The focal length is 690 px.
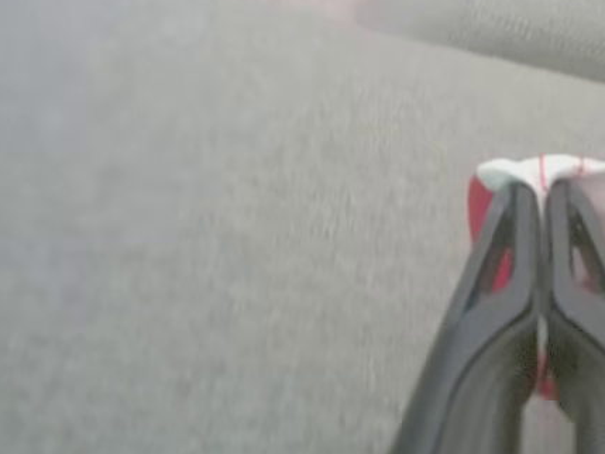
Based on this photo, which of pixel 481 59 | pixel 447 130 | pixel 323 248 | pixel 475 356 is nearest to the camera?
pixel 475 356

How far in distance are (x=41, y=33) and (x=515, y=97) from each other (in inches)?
7.95

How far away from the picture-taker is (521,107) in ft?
1.048

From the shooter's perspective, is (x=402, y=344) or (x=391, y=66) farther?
(x=391, y=66)

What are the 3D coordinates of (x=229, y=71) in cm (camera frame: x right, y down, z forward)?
(-2.9, -6.5, 30.5)

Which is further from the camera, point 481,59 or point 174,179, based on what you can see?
point 481,59

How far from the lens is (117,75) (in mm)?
291

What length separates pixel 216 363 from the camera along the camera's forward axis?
0.640 ft

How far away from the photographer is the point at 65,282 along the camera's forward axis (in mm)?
211

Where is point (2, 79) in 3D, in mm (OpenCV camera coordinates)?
(-101, -53, 280)

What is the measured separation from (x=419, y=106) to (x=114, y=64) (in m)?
0.120

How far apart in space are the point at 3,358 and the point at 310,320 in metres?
0.071

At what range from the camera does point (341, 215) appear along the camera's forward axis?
0.790 feet

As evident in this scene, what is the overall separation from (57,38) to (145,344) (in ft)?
0.528

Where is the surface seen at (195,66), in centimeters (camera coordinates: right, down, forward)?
(-4.2, -6.6, 30.3)

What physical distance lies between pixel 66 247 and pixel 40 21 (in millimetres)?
137

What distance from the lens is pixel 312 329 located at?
0.670 feet

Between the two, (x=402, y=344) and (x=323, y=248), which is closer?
(x=402, y=344)

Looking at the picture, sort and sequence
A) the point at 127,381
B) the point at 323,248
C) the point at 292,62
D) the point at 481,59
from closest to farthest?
the point at 127,381
the point at 323,248
the point at 292,62
the point at 481,59

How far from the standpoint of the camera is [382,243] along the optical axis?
23.2cm

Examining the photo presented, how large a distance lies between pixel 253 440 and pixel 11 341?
0.063 meters

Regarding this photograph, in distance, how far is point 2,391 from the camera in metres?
0.187

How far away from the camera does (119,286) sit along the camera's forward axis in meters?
0.211
